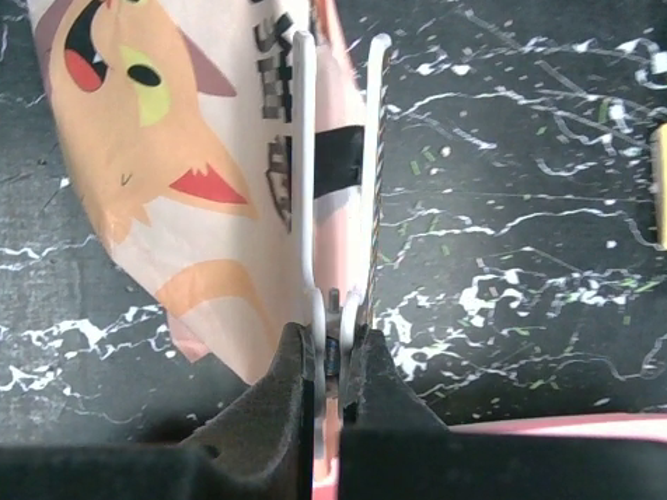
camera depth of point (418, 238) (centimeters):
34
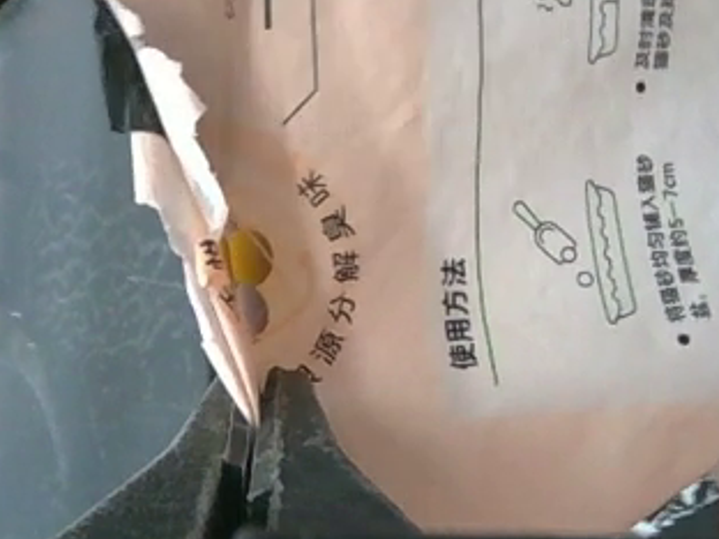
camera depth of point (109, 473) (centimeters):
55
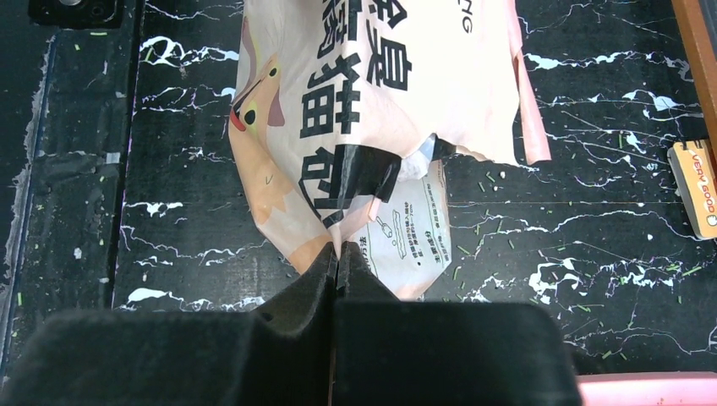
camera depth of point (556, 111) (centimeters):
31
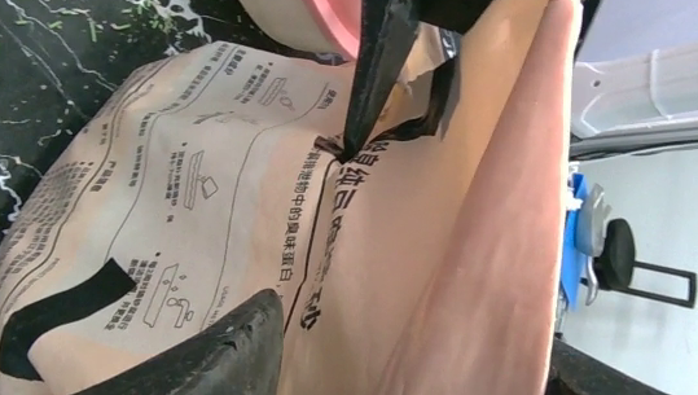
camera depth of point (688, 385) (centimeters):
218
